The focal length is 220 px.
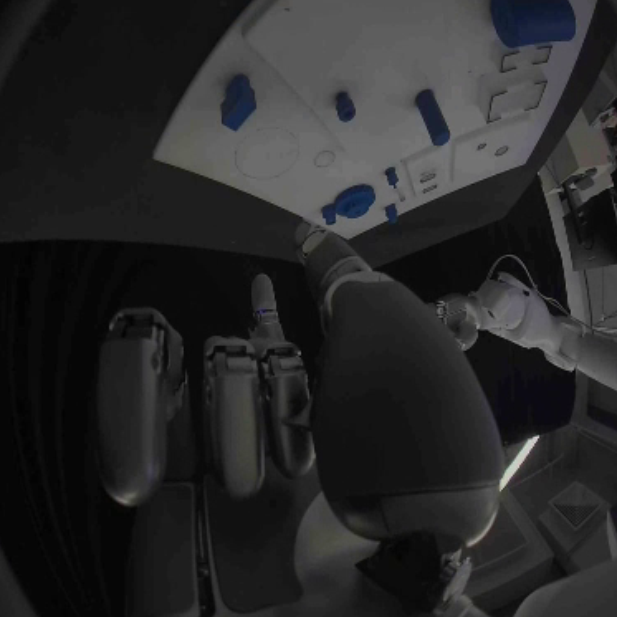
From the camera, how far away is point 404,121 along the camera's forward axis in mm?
168

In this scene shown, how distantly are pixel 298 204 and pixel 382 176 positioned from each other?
0.120 metres

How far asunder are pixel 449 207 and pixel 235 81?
48.2cm

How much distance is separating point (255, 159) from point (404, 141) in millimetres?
163

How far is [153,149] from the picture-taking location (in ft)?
0.476

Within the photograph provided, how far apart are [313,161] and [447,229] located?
547 mm

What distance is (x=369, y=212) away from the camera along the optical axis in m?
0.372

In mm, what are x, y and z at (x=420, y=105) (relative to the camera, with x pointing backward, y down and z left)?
(-140, -136, -91)

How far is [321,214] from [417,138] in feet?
0.557

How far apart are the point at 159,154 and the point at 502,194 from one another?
638 mm

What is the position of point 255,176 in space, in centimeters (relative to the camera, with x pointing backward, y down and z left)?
(-21.8, -11.3, 5.7)

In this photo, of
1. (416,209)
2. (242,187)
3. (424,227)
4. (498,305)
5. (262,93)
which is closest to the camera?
(262,93)

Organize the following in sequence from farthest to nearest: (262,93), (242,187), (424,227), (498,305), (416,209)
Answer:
(424,227), (416,209), (498,305), (242,187), (262,93)

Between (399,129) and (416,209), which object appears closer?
(399,129)

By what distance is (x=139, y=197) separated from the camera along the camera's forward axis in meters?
0.183

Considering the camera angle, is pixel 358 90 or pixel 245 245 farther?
pixel 245 245

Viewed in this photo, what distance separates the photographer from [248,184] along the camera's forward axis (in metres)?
0.228

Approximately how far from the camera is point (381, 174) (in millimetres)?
267

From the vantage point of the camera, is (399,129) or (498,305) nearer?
(399,129)

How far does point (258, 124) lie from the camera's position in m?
0.159

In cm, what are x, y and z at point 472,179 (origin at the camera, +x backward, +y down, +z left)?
(-30.3, -18.6, -28.6)

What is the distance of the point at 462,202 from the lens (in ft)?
1.321

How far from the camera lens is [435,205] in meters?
0.400
